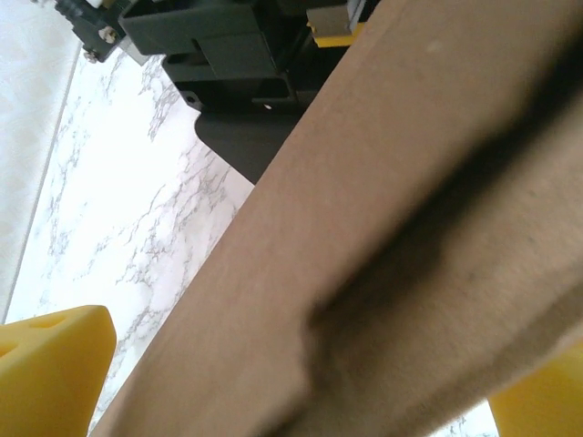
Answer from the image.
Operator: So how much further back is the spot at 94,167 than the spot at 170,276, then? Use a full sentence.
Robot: From the viewpoint, the spot at 94,167 is farther than the spot at 170,276 by approximately 6.5 cm.
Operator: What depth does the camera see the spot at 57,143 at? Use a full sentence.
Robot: Along the camera's viewing axis, the spot at 57,143 is 44.0 cm out.
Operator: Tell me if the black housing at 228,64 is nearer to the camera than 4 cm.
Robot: no
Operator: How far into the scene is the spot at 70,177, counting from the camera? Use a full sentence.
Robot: Along the camera's viewing axis, the spot at 70,177 is 42.2 cm out.
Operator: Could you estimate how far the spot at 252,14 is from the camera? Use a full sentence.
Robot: The spot at 252,14 is at a depth of 7.5 cm.
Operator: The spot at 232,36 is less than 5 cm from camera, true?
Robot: no
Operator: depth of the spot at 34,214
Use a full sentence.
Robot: In camera coordinates, the spot at 34,214 has a depth of 46.3 cm.
